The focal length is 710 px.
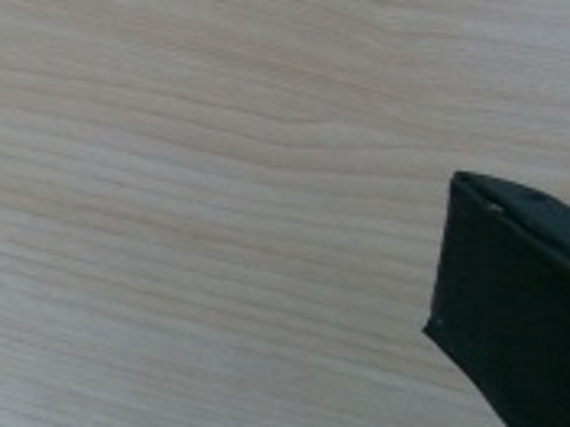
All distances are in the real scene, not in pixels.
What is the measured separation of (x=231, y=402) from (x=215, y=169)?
2.68 inches

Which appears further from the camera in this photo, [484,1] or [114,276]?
[484,1]

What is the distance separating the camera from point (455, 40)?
0.249 metres

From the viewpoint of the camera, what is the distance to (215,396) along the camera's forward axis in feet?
0.541

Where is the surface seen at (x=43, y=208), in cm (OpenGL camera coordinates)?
(-6.7, 0.1, -18.8)

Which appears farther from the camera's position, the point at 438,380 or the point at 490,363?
the point at 438,380

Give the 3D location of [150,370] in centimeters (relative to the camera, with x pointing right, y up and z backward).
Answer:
(-3.2, -3.7, -16.6)

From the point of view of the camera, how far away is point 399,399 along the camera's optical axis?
6.77 inches

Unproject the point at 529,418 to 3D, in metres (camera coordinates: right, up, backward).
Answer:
(0.027, -0.023, -0.089)

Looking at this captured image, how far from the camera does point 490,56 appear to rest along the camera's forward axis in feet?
0.807

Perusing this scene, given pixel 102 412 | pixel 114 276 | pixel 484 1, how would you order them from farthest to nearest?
pixel 484 1 > pixel 114 276 > pixel 102 412

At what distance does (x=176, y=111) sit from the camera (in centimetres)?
21.5

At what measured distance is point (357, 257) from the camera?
193 mm

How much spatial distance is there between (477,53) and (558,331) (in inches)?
7.03

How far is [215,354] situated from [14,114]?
9.9 centimetres

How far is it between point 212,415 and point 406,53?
0.455ft

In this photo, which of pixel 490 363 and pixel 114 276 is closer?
pixel 490 363

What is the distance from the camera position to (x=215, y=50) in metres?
0.233

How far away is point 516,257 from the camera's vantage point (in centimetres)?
8.8

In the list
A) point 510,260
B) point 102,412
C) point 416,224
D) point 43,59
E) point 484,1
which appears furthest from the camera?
point 484,1

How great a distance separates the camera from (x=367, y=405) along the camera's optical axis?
170 millimetres

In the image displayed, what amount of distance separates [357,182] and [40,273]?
0.092m
